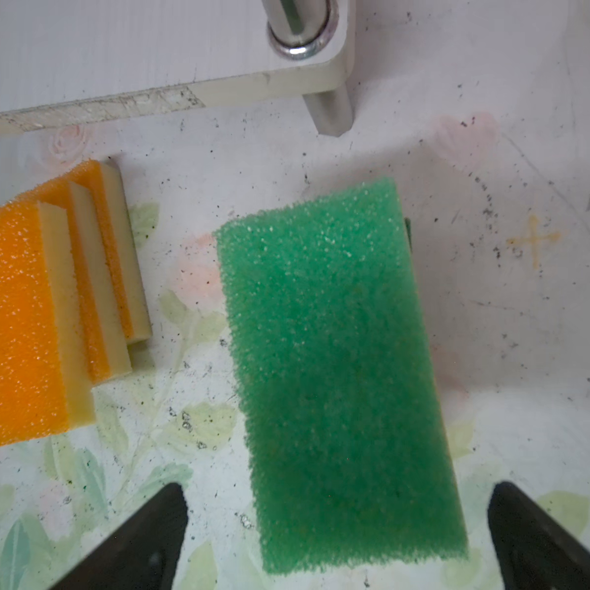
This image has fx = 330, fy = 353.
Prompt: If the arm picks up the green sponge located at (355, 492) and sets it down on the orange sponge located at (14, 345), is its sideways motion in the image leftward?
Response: Yes

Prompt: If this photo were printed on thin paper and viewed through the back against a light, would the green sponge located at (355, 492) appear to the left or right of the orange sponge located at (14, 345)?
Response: Left

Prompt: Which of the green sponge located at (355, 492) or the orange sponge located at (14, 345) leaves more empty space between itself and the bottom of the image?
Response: The orange sponge

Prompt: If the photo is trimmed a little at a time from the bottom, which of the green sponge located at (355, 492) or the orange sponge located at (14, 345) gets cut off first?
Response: The green sponge

